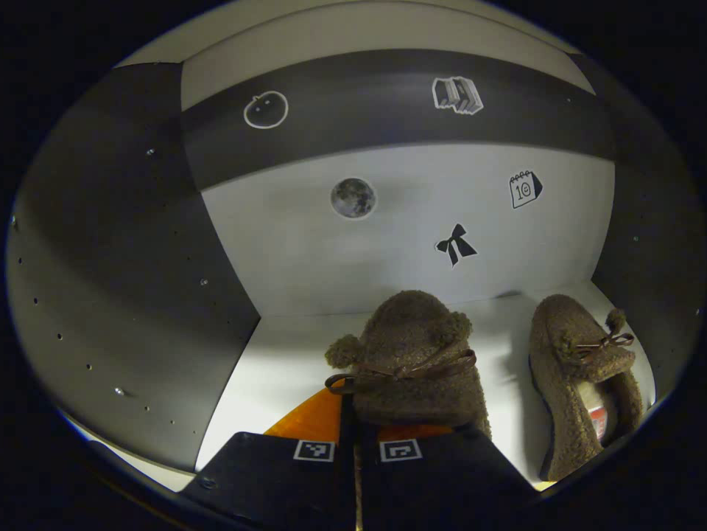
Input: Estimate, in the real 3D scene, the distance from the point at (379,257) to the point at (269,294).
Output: 0.142 meters
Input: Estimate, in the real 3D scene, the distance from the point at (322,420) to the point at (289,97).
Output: 0.253 meters
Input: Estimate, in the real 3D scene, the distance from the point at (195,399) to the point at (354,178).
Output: 0.275 meters
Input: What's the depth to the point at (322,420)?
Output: 0.085 meters
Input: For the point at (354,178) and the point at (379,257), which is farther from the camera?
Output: The point at (379,257)
